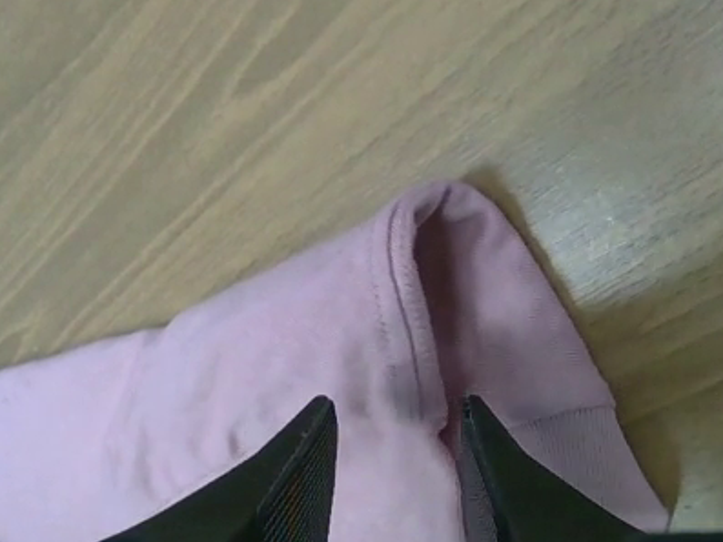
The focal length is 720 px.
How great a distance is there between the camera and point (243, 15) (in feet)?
0.638

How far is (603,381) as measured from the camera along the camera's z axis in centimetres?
15.0

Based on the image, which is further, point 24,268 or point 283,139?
point 24,268

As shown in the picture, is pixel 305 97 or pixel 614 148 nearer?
pixel 614 148

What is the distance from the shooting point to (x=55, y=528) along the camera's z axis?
0.285 m

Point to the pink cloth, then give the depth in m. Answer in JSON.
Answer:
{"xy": [419, 297], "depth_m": 0.154}

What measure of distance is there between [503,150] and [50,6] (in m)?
0.164

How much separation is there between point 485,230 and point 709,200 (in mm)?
46

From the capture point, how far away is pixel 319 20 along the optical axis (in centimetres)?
18.1

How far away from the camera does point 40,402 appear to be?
0.901 ft

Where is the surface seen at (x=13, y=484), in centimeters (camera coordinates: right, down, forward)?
(-14.3, 8.8, 30.0)

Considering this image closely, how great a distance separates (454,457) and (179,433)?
90 millimetres

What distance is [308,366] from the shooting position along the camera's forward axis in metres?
0.179

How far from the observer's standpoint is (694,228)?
0.447ft

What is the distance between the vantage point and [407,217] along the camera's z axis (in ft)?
0.503

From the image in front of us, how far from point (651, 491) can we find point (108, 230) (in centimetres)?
18.3

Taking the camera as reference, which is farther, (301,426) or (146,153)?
(146,153)

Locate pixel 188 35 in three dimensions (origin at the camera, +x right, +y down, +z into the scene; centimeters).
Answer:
(-4.7, -6.5, 20.7)
